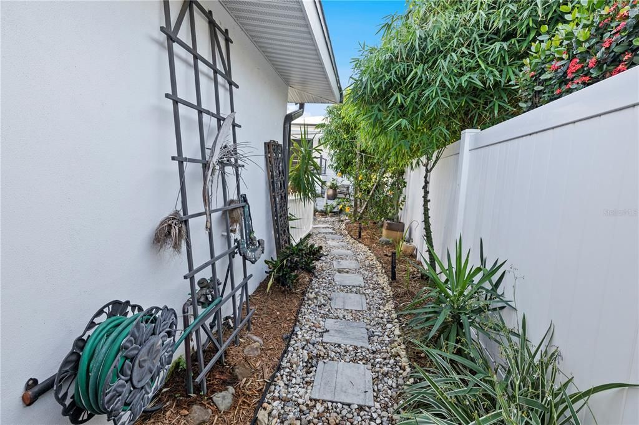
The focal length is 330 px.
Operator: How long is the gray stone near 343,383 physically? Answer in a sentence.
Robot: The actual length of the gray stone near 343,383 is close to 0.35 m.
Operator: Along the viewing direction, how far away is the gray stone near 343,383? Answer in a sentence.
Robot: The gray stone near 343,383 is at a depth of 2.01 m.
